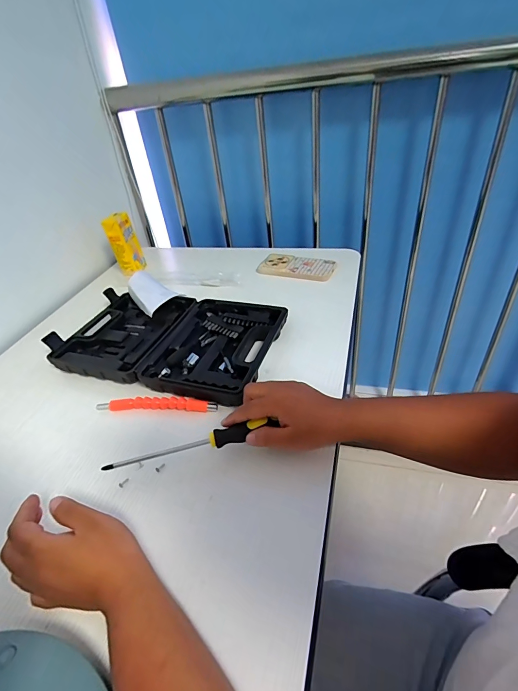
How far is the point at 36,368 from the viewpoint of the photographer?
1.967ft

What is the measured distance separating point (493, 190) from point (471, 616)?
0.90m

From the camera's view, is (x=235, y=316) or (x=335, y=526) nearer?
(x=235, y=316)

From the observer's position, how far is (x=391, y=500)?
3.716 ft

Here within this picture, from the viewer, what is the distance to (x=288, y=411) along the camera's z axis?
1.221ft

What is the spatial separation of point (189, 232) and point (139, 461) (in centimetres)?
80.1

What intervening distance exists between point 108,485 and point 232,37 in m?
1.00

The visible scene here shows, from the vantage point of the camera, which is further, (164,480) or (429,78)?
(429,78)

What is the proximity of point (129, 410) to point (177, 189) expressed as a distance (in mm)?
719

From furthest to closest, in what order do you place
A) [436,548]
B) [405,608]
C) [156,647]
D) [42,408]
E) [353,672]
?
[436,548] → [42,408] → [405,608] → [353,672] → [156,647]

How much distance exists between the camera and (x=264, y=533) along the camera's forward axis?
35.9 centimetres

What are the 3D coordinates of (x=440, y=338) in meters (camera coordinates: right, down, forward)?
(0.624, -0.024, 1.220)

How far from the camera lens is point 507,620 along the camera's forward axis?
241mm

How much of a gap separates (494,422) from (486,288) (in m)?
0.92

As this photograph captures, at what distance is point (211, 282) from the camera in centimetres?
77.4

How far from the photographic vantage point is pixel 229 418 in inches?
15.79

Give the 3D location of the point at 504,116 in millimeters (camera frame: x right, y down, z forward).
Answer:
(485, -452, 703)

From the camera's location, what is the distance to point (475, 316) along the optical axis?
1.16 metres

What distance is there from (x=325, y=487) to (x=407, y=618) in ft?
0.71

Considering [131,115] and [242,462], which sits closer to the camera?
[242,462]

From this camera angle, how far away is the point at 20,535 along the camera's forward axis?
293mm

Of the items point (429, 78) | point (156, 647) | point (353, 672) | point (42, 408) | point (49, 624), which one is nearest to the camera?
point (156, 647)

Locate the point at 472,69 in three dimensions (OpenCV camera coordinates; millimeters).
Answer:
(402, -519, 670)
